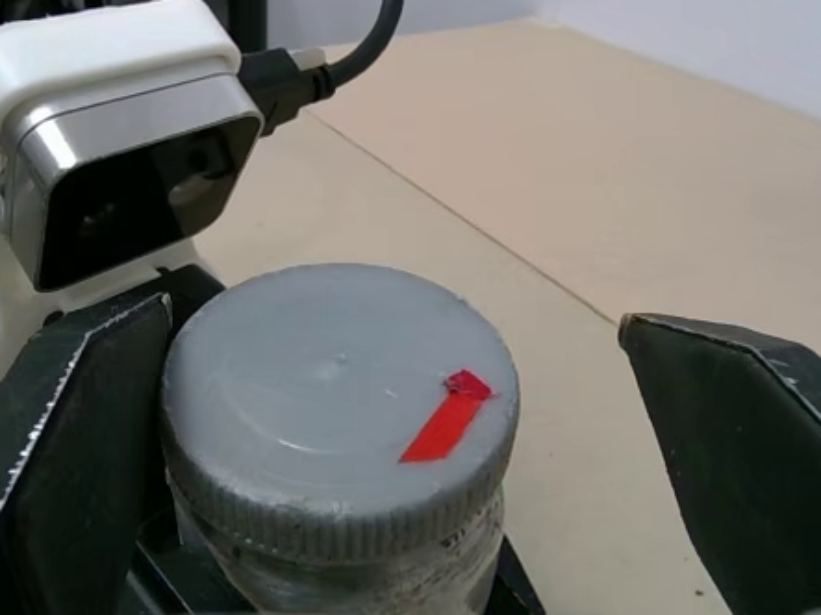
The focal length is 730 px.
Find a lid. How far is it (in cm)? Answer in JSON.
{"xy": [341, 397], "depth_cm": 9.6}
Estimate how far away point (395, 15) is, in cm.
17.8
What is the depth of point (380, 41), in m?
0.178
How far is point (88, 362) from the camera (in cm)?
7.2
